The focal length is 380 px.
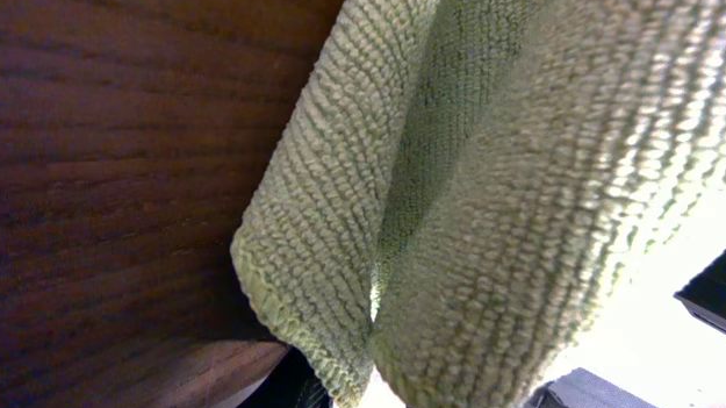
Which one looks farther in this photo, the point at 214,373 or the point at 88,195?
the point at 214,373

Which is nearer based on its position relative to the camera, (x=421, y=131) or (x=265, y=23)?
(x=265, y=23)

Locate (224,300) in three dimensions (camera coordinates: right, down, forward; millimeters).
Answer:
(-23, 16, 63)

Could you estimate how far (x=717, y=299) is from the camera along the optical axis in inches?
8.50

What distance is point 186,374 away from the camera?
62 millimetres

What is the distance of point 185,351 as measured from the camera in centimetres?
6.0

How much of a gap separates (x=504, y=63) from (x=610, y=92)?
0.026m

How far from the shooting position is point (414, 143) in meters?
0.075

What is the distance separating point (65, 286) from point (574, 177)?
61 millimetres

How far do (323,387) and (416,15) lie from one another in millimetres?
64

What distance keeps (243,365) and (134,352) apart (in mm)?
25

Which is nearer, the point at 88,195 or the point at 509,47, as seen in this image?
the point at 88,195

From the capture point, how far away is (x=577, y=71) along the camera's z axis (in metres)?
0.047

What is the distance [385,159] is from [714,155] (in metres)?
0.041

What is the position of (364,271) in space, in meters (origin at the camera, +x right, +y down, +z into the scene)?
(0.000, 0.011, 0.061)

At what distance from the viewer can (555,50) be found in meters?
0.050

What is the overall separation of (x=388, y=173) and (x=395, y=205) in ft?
0.053

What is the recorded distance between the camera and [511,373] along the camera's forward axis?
49 millimetres

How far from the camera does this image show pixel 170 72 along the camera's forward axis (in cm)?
4.2

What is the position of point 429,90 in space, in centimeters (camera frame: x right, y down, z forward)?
(1.3, -2.2, 7.2)

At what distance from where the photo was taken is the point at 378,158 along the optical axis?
6.0 centimetres
